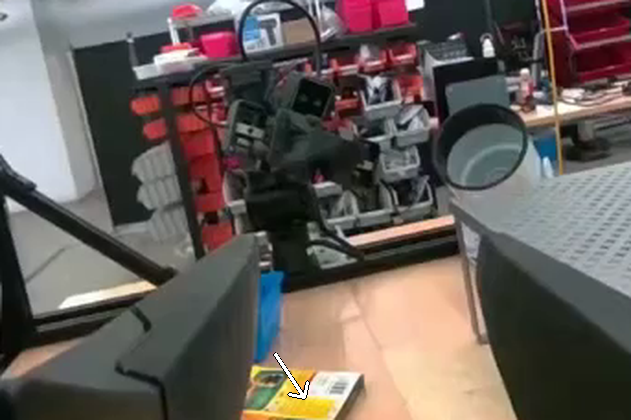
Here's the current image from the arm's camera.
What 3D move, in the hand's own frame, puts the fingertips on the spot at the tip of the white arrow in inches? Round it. 1 to the left, 12 down and 12 forward
